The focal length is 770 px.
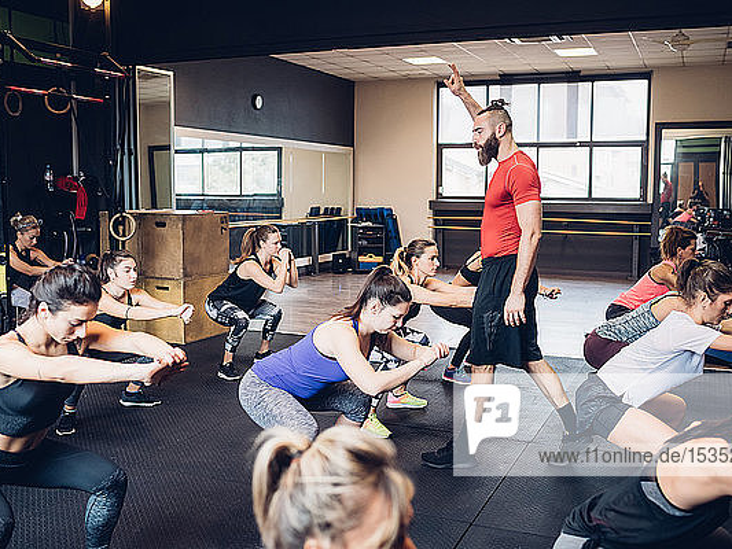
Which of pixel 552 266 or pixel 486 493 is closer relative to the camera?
pixel 486 493

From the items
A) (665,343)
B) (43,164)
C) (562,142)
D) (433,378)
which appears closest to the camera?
(665,343)

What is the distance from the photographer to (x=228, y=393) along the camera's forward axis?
507 centimetres

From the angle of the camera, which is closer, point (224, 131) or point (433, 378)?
point (433, 378)

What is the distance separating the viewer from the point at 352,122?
1332cm

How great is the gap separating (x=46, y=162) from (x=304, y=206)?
5615 millimetres

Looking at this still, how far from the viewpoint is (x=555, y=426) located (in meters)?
4.41

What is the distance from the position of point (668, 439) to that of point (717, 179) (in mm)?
15601

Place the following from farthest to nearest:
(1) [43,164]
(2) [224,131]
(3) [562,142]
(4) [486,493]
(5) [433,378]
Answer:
(3) [562,142] > (2) [224,131] > (1) [43,164] > (5) [433,378] > (4) [486,493]

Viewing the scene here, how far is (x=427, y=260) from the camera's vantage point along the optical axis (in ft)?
15.9

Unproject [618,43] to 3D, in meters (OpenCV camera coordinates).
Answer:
(3.20, -2.93, 9.78)

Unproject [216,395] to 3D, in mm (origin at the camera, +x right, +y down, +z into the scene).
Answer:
(-965, 783, 4989)

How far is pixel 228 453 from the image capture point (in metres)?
3.94

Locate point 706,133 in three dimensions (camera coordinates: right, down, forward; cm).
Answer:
(707, -292, 1602)

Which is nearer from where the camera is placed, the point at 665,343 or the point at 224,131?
the point at 665,343

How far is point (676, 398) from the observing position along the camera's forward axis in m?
2.99

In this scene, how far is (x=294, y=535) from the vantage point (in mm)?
1244

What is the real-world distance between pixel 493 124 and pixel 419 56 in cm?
774

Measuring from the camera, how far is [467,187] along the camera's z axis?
1283cm

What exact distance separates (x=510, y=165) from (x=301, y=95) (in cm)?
865

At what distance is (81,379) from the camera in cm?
232

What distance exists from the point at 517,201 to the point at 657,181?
8889 millimetres

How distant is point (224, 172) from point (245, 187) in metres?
0.51
